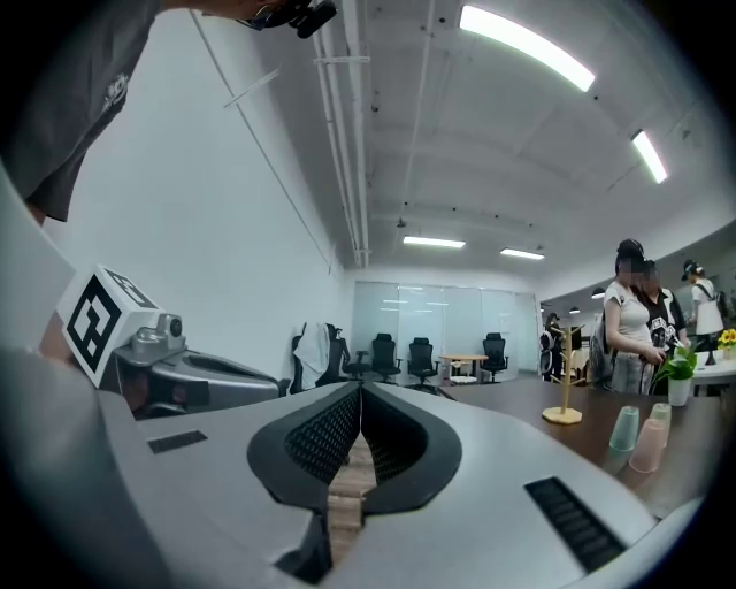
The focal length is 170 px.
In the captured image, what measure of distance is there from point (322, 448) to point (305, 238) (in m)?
1.994

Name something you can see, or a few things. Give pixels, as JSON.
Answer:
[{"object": "mug tree", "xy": [562, 417]}]

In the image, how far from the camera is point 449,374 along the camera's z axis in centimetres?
255.9

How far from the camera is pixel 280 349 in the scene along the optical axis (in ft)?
4.640

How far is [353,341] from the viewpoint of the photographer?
3846 mm

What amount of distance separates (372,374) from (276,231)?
3209 millimetres

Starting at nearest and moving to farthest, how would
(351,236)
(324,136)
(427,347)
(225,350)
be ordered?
(225,350) → (324,136) → (351,236) → (427,347)

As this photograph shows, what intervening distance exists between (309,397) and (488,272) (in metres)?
5.189

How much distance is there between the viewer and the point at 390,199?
3.255 meters

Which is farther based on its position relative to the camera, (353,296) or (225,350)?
(353,296)

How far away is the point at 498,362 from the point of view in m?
2.981

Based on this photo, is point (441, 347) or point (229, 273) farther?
point (441, 347)

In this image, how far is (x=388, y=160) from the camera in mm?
2368

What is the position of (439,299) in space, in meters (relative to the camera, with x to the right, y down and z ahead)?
(1.803, 0.103, 3.963)

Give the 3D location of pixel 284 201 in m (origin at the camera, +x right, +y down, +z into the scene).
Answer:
(-0.680, -0.796, 1.295)

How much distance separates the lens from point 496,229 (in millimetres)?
3261

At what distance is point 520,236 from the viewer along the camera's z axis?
3.306m

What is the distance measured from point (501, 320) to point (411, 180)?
3892 mm
